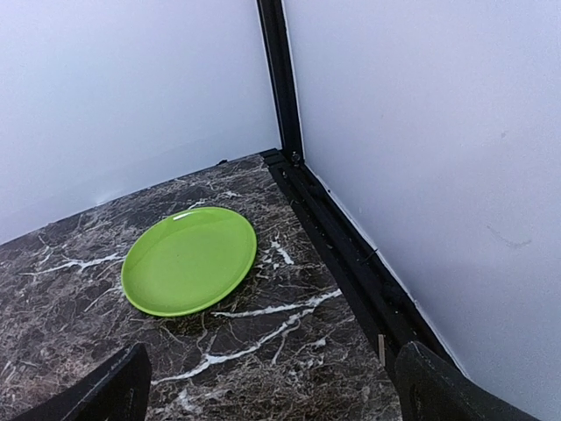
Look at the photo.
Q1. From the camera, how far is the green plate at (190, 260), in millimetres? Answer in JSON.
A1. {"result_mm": 307}

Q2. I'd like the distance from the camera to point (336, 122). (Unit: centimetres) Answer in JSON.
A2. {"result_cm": 34.9}

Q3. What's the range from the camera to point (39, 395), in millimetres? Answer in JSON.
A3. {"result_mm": 194}

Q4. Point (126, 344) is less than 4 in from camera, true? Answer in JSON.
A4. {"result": false}

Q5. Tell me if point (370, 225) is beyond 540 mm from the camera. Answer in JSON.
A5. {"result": false}

